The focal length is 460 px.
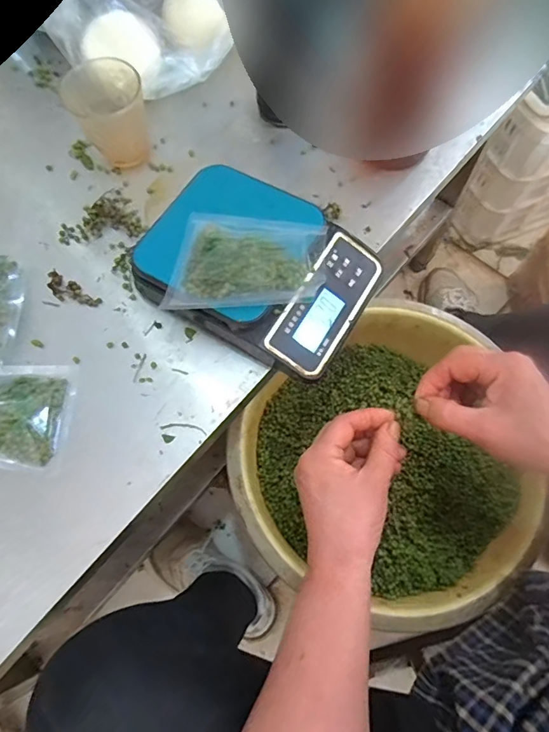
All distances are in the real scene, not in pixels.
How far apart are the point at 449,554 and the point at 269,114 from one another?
0.569 meters

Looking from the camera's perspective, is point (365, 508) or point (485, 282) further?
point (485, 282)

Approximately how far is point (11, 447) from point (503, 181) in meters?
0.897

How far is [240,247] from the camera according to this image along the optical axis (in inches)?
15.69

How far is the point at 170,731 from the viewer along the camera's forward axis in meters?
0.321

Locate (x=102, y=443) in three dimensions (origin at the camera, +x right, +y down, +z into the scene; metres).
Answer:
(-0.157, 0.071, 0.425)

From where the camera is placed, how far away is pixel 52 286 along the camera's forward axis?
49.0 cm

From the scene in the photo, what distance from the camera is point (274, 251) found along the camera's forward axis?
398 mm

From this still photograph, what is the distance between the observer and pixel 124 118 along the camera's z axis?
19.89 inches

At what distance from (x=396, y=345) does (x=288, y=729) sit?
47.0 centimetres

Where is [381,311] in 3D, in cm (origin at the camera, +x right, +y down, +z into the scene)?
(13.7, -7.0, 59.2)

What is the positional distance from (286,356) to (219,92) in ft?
1.231

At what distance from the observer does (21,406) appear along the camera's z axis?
1.346 ft

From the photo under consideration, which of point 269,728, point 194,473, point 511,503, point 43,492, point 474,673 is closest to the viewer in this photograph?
point 269,728

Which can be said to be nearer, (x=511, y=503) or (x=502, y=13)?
(x=511, y=503)

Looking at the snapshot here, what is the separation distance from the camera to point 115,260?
500 mm

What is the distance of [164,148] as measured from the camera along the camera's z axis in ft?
1.826

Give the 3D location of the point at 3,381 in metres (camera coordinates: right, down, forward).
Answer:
(-0.250, 0.014, 0.428)

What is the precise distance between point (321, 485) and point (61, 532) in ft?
0.766

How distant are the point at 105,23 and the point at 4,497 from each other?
0.467 m

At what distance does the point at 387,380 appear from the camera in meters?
0.638

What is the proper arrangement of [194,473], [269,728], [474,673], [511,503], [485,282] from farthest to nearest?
[485,282], [194,473], [511,503], [474,673], [269,728]

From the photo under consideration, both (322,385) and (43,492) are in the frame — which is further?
(322,385)
